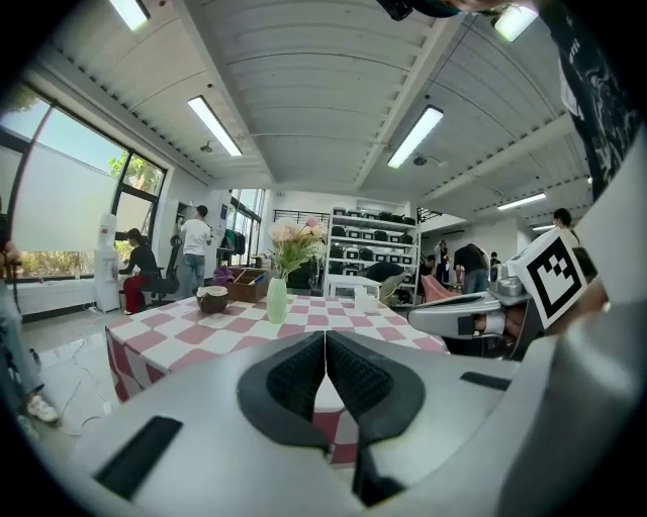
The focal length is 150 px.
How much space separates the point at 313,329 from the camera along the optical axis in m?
0.382

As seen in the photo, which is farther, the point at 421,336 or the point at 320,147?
the point at 320,147

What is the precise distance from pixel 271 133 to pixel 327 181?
6.004 ft

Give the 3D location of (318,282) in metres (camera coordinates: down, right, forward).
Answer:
(0.697, -0.135, 4.268)

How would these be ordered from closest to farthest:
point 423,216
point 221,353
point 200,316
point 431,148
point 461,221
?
point 221,353 < point 200,316 < point 431,148 < point 461,221 < point 423,216

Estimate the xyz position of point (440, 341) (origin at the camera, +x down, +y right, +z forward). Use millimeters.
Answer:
(218, 300, 307)

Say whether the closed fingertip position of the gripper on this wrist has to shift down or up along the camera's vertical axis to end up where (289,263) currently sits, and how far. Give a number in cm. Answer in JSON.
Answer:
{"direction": "up", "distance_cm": 3.9}

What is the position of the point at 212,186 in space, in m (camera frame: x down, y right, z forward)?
(-1.896, -2.935, 3.304)

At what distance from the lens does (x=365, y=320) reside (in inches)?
18.50

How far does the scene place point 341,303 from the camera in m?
0.663

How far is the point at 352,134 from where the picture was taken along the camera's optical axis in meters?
1.933

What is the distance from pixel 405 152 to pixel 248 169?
3192 mm

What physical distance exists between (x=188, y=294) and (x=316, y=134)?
345.6 cm

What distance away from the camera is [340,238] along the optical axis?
2940mm

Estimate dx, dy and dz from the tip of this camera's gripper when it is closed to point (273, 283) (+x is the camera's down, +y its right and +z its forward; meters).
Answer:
(0.016, -0.143, 0.286)

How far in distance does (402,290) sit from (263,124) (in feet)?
13.281

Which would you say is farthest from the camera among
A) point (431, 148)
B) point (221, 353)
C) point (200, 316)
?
point (431, 148)

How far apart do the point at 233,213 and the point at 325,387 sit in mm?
5716

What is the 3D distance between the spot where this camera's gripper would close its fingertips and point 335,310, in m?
0.472

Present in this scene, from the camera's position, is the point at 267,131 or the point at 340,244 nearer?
the point at 267,131

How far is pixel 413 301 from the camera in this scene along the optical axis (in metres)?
2.946

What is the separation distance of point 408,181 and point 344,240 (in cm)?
204.3

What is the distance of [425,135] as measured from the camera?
1301 millimetres

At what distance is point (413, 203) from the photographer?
345.4 cm

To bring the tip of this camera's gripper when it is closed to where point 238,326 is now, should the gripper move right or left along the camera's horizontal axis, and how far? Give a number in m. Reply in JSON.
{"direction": "left", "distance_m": 0.224}

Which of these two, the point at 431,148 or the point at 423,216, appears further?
the point at 423,216

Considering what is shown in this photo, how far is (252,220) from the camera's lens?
524.3cm
